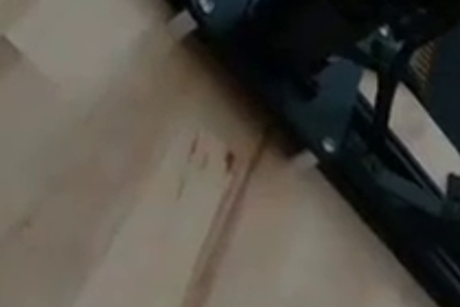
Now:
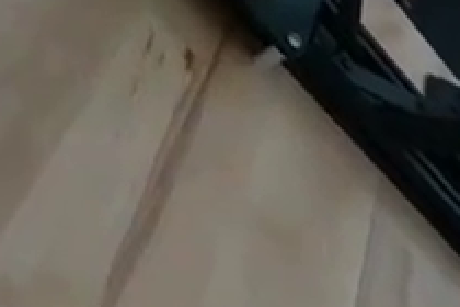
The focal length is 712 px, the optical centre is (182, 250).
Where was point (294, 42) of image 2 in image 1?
[328, 147]
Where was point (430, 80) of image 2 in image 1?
[452, 179]
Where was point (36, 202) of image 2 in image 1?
[88, 300]
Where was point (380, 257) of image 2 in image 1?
out of view
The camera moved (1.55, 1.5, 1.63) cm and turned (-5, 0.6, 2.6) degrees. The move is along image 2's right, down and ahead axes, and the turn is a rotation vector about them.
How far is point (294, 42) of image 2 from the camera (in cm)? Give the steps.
Match in image 1: (328, 147)
Lens distortion: small
Corrected for the turn = (328, 147) rotated by (5, -0.6, -2.6) degrees = (316, 76)
Disparity in y = 76 − 42 = 34 px
Pixels from centre = 76 − 250 = -174 px
Depth = (focal length × move down − pixels from centre × move ahead) ÷ disparity = (712 × 1.5 − (-174) × 1.63) ÷ 34 = (1068 − (-283.62)) ÷ 34 = 1351.62 ÷ 34 = 39.8 cm
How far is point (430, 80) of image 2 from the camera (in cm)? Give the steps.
Match in image 1: (452, 179)
Lens distortion: small
Corrected for the turn = (452, 179) rotated by (5, -0.6, -2.6) degrees = (442, 104)
Disparity in y = 104 − 80 = 24 px
Pixels from centre = 104 − 250 = -146 px
Depth = (focal length × move down − pixels from centre × move ahead) ÷ disparity = (712 × 1.5 − (-146) × 1.63) ÷ 24 = (1068 − (-237.98)) ÷ 24 = 1305.98 ÷ 24 = 54.4 cm
